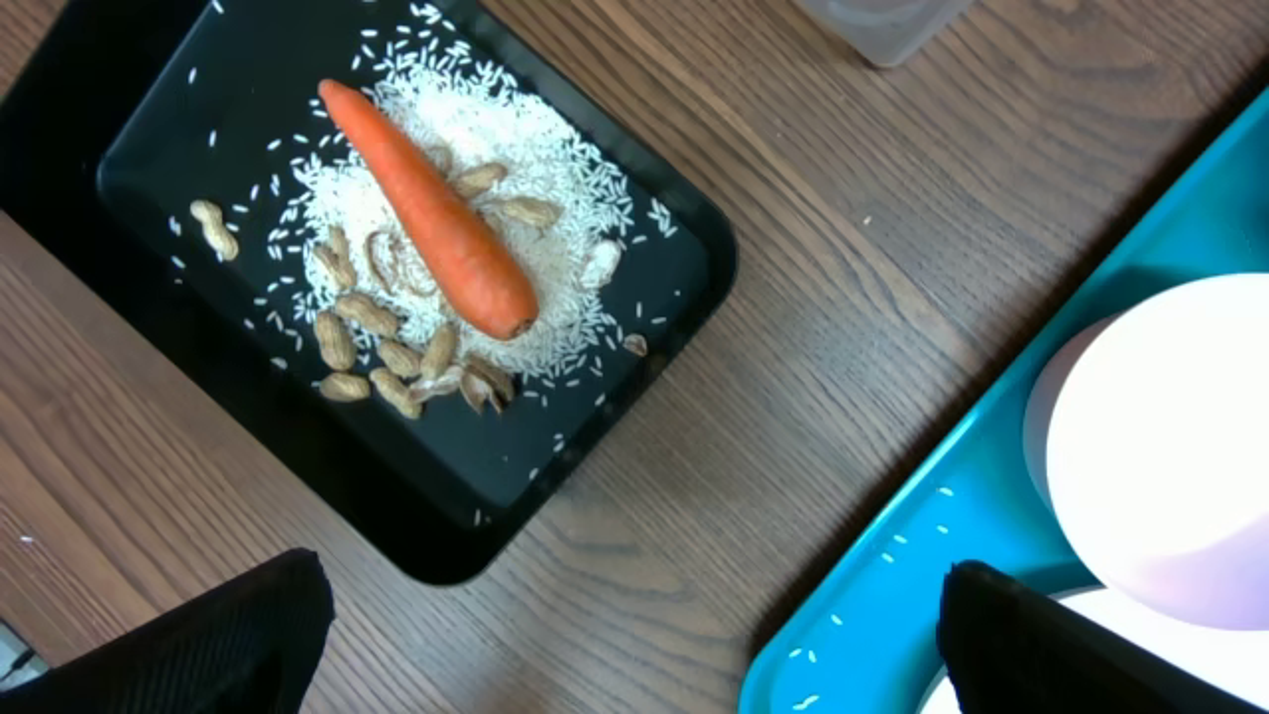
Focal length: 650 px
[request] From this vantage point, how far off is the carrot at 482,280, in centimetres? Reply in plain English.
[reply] The range from the camera to the carrot at 482,280 is 24cm.
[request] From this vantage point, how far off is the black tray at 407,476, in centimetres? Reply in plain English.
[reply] The range from the camera to the black tray at 407,476 is 29cm.
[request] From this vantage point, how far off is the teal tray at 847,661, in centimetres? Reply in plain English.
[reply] The range from the camera to the teal tray at 847,661 is 28cm.
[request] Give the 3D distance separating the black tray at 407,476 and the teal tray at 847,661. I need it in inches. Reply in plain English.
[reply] Straight-line distance, the black tray at 407,476 to the teal tray at 847,661: 8in.
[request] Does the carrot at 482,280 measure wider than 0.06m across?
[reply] Nope.
